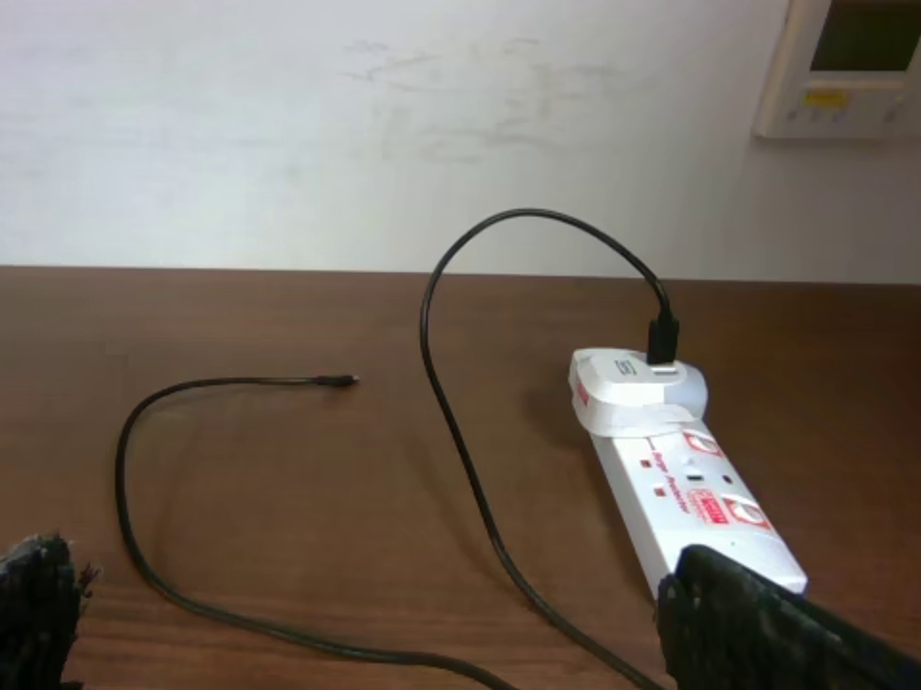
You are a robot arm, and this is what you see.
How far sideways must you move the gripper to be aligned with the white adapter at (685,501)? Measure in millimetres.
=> right: 156 mm
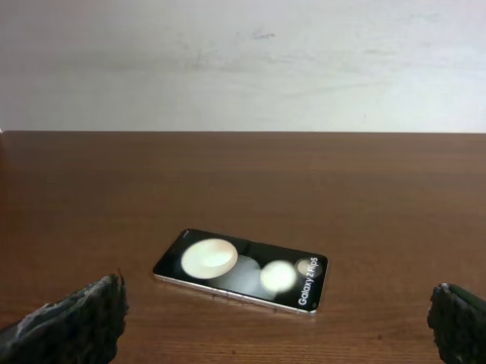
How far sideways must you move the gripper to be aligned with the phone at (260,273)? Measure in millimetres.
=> left: 24 mm
